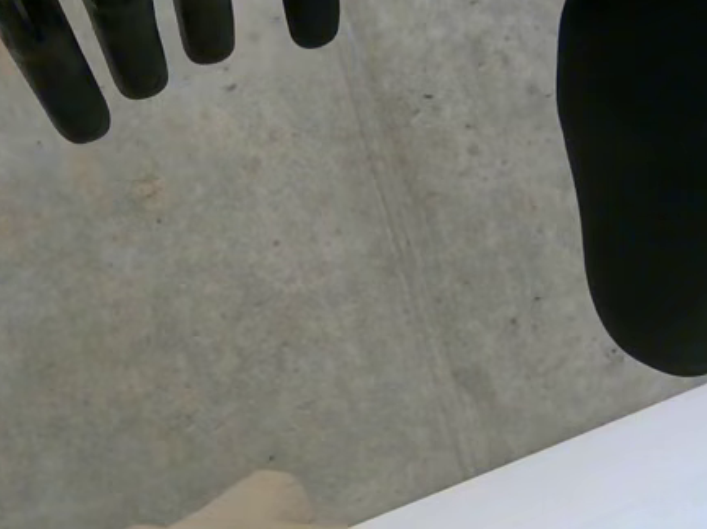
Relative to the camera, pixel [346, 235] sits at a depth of 70.0 centimeters.
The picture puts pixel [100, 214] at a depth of 63.9 centimeters.
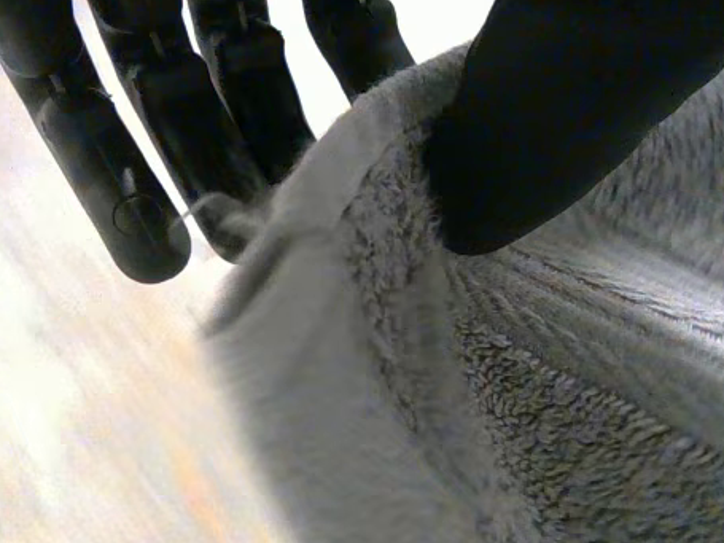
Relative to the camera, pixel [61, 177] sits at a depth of 71.5 centimeters.
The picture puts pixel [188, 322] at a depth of 60.0 centimeters.
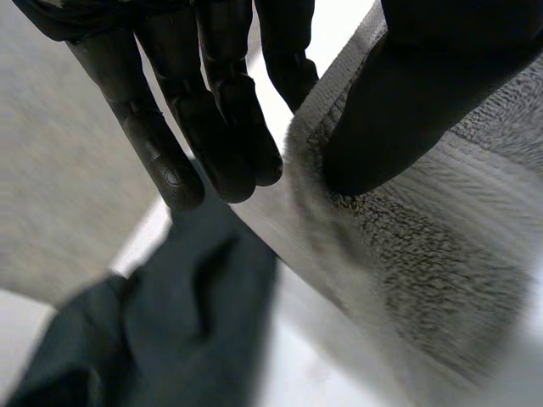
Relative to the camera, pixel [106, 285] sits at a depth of 39.4 centimeters.
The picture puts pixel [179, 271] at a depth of 33.8 centimeters.
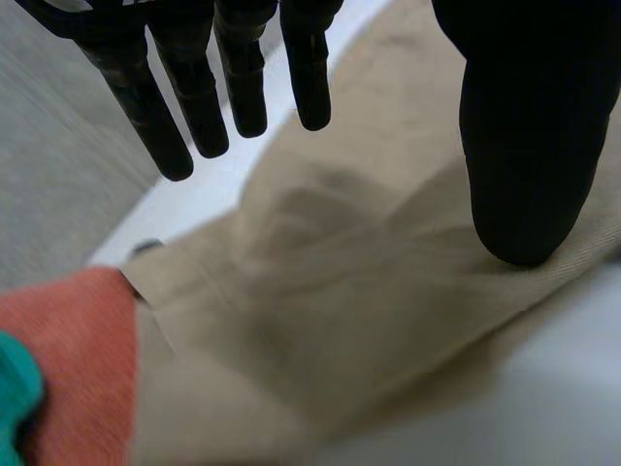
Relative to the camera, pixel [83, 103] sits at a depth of 47.2 centimeters.
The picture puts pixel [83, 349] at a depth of 17.6 centimeters.
